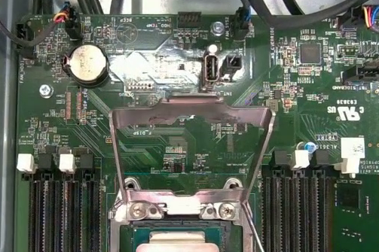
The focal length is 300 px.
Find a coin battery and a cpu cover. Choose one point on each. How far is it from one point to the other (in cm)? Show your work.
Coin battery: pixel (85, 64), depth ~ 15.9 cm
Cpu cover: pixel (183, 205), depth ~ 15.8 cm
Offset across the image ~ 9.1 cm
Depth offset = 15.9 - 15.8 = 0.1 cm
Total distance = sqrt(offset across the image**2 + depth offset**2) = sqrt(9.1**2 + 0.1**2) = 9.1 cm
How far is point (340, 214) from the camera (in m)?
0.148
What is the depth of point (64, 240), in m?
0.158
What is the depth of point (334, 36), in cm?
16.6
